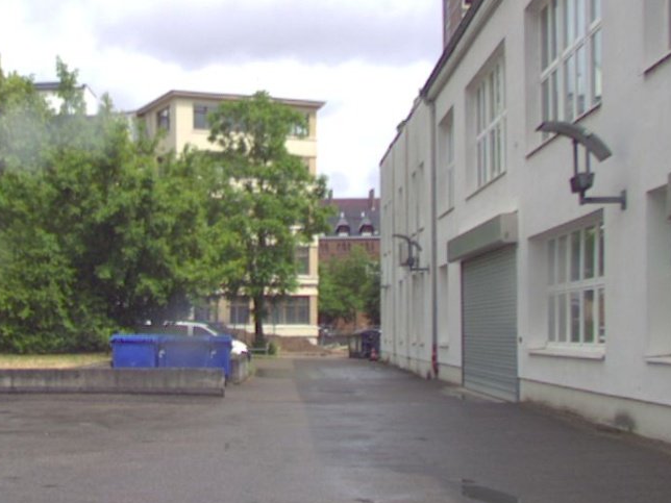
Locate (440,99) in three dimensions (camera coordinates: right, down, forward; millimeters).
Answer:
(2886, -4280, 32007)

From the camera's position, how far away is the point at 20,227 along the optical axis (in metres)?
29.6

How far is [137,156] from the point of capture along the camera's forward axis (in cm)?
3452

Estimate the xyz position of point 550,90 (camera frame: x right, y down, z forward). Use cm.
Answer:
(394, -295, 2131)

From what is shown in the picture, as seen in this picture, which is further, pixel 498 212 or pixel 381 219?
pixel 381 219

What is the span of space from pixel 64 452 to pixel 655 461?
6.88 meters

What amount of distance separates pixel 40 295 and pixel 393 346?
58.3 ft

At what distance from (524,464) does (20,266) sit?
20.5 meters

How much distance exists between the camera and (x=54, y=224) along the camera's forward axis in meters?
31.7

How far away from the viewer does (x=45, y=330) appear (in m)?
28.8

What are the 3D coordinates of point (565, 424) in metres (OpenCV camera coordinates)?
(3.42, 2.60, 16.81)

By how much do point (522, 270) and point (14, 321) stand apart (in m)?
14.4

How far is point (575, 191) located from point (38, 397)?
1082 cm

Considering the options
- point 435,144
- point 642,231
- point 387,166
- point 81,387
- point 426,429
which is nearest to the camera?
point 642,231

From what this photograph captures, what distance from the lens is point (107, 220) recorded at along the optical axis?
28.6m

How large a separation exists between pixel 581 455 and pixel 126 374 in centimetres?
1059

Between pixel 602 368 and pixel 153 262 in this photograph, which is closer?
pixel 602 368

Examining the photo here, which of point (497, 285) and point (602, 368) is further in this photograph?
point (497, 285)

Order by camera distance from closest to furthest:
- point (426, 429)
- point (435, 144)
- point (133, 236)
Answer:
point (426, 429)
point (133, 236)
point (435, 144)

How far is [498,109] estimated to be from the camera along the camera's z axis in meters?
25.3

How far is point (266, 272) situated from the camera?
57.7 meters

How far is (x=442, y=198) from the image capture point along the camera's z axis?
106ft

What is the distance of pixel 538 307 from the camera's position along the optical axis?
823 inches
